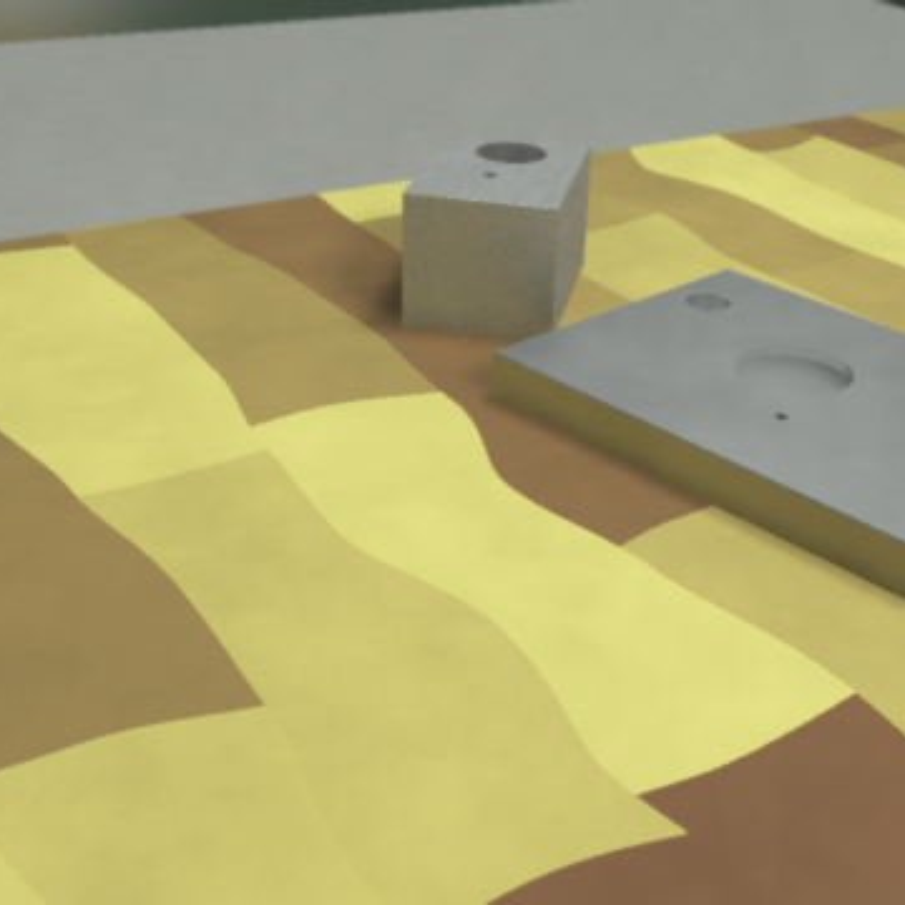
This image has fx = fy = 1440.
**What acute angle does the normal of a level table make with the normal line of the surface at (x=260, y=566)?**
0°

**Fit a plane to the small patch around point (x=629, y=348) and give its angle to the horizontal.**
0°

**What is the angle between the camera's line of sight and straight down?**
62°

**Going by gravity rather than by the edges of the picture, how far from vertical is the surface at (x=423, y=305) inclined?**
0°

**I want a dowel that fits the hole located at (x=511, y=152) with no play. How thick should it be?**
1.1 inches

